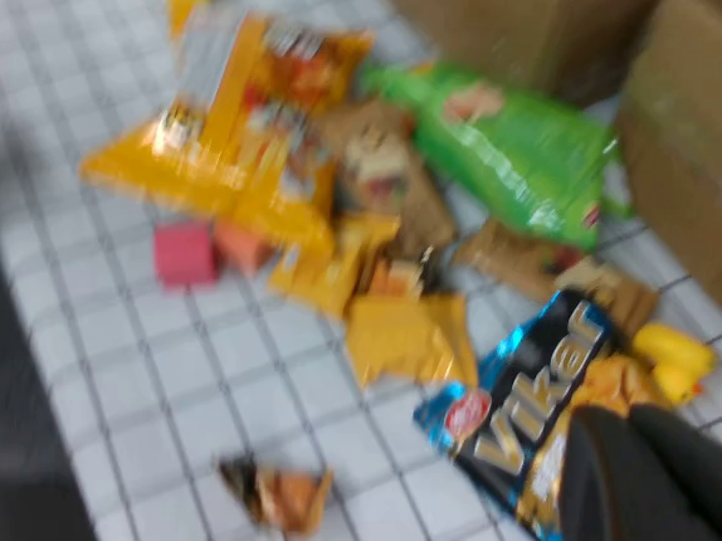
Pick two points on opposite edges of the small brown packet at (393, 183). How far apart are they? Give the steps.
Real size ≈ 11.4 cm
Opposite edges: (352, 104), (426, 248)
Size in pixels = √((426 − 352)² + (248 − 104)²) = 162 px
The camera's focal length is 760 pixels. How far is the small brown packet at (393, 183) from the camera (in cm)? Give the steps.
Distance = focal length × real size / size in pixels = 760 × 11.4 / 162 = 53.5 cm
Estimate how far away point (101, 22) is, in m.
0.68
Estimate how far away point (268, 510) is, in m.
0.46
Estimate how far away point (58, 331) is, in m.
0.53
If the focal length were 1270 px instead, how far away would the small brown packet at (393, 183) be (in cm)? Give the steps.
Distance = focal length × real size / size in pixels = 1270 × 11.4 / 162 = 89.4 cm
